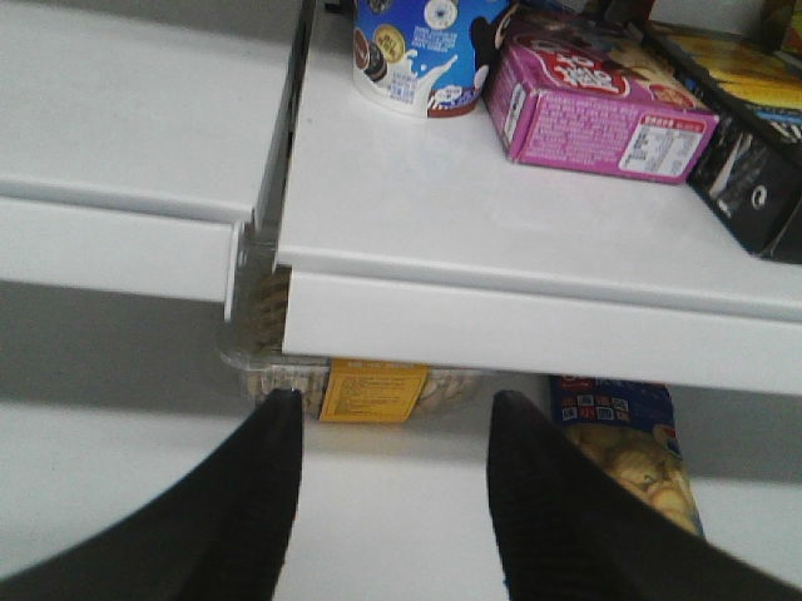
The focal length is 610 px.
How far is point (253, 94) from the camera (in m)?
0.290
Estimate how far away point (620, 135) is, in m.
0.273
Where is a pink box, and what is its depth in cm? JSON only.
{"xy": [589, 94], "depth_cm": 26.5}
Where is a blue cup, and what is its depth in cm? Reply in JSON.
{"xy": [420, 51], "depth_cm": 28.1}
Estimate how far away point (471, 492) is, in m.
0.493
